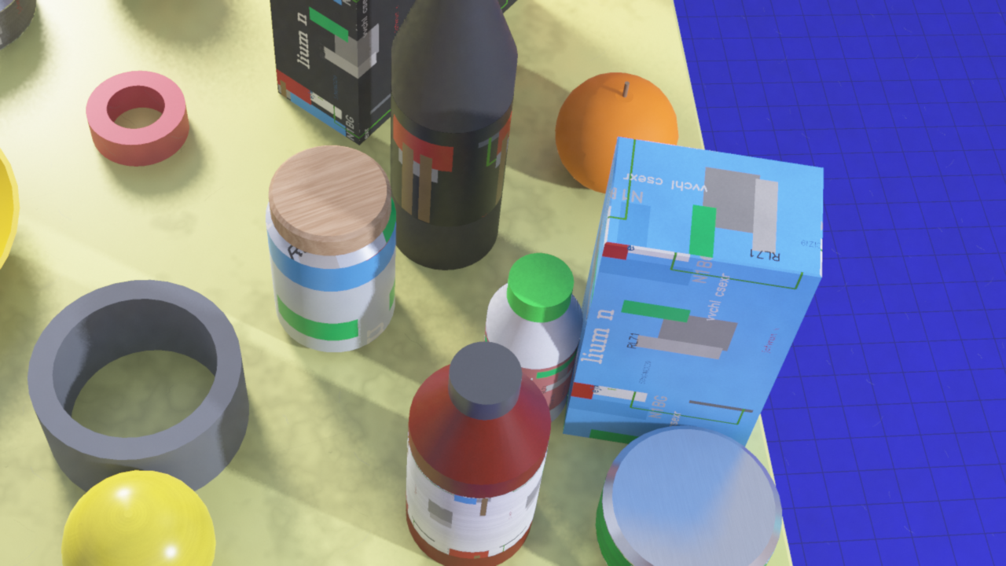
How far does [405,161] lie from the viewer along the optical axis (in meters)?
0.711

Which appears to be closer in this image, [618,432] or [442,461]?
[442,461]

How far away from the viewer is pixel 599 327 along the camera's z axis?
637mm

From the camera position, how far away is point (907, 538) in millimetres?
1513

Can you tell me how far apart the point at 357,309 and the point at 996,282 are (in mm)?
1205

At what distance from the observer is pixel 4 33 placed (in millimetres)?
827

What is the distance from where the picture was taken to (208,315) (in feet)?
2.265

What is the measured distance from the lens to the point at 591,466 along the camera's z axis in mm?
713

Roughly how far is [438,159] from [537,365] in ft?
0.370

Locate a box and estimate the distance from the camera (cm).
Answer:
(693,290), 60.3 cm

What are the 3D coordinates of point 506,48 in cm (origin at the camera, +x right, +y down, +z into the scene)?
(0.2, -10.9, 66.1)

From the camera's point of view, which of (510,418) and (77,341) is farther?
(77,341)

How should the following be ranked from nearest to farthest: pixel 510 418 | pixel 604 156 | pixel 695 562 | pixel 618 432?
pixel 510 418 → pixel 695 562 → pixel 618 432 → pixel 604 156

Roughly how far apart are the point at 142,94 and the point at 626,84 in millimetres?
276

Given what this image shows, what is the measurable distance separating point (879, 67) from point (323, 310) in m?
1.365

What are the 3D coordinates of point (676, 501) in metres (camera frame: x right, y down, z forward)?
(0.081, 0.102, 0.666)

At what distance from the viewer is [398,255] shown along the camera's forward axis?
0.776 m

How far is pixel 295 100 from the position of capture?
2.716ft
